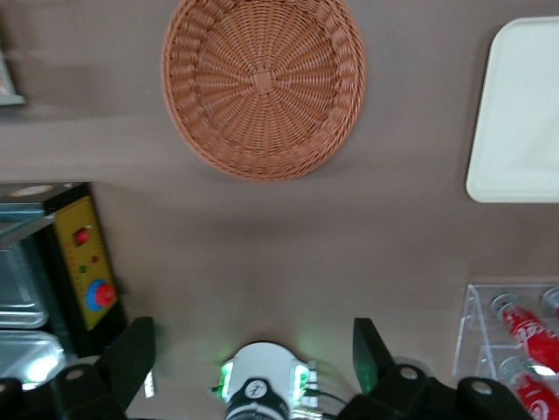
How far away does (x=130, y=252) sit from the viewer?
674 millimetres

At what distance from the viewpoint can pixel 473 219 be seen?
0.58 m

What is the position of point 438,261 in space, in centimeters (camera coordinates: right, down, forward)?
(28.6, 8.5, 61.5)

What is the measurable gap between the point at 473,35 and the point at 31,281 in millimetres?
791

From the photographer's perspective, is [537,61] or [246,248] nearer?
[537,61]

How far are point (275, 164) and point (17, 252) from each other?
44.1 centimetres

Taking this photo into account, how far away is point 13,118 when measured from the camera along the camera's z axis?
1.942 ft

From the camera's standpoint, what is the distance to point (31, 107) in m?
0.58

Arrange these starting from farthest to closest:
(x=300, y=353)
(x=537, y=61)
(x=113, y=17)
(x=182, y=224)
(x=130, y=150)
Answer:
(x=300, y=353) → (x=182, y=224) → (x=130, y=150) → (x=113, y=17) → (x=537, y=61)

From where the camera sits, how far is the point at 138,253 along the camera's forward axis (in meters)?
0.67

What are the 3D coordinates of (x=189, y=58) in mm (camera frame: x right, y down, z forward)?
(-140, -238, 513)

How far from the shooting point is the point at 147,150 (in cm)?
59.0

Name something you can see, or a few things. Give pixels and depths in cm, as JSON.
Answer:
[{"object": "basket", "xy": [263, 83], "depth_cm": 52.6}]

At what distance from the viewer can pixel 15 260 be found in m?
0.56

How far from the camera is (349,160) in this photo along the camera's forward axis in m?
0.56

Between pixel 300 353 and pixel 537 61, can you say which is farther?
pixel 300 353

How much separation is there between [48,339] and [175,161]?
409mm

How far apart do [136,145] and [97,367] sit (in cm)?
54.0
